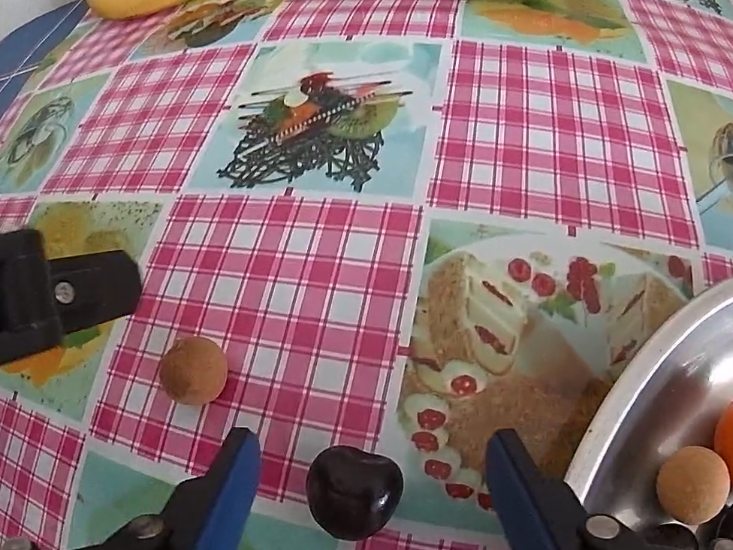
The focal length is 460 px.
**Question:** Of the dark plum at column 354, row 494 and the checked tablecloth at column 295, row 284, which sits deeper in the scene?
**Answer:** the checked tablecloth

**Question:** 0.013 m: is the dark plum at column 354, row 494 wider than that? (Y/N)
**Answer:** Y

